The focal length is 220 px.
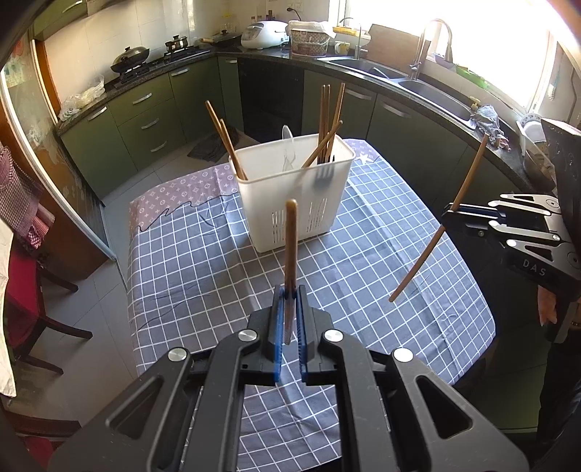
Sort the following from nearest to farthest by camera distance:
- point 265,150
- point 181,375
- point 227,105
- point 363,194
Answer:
1. point 181,375
2. point 265,150
3. point 363,194
4. point 227,105

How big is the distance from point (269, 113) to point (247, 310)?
132.4cm

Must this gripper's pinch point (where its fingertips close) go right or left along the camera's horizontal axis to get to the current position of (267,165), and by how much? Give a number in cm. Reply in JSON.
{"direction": "left", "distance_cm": 2.6}

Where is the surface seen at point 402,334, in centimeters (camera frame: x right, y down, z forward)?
(17.0, 14.3, 27.9)

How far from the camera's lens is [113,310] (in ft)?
3.058

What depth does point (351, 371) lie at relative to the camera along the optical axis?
0.193 ft

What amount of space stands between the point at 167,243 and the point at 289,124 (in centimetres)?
111.7

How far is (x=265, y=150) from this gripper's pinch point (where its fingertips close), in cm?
19.6

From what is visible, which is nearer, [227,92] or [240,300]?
[240,300]

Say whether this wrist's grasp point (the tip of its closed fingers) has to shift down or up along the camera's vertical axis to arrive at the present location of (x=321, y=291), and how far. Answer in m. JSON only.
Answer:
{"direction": "down", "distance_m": 0.044}

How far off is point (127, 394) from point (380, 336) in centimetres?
31.3

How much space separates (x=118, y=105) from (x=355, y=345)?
5.581 feet

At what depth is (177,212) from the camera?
398mm

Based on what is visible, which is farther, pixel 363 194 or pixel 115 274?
pixel 115 274

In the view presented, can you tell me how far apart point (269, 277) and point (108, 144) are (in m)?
1.604

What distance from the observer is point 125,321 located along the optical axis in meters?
0.909

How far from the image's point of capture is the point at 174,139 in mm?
1497

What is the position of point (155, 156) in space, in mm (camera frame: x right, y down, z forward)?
(-1059, -645, 1463)

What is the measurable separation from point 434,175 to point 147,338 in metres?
1.005

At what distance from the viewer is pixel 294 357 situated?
0.266m

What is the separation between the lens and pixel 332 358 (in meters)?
0.070

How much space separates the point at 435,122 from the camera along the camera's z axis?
1.929ft

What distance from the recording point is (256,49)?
3.492 feet

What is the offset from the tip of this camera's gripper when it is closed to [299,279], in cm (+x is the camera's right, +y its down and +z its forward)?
(1.7, 2.7, 19.8)

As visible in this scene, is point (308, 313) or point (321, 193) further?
point (321, 193)

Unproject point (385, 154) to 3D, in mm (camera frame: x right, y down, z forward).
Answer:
(422, -363, 862)

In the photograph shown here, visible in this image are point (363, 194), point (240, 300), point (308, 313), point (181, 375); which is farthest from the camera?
point (363, 194)
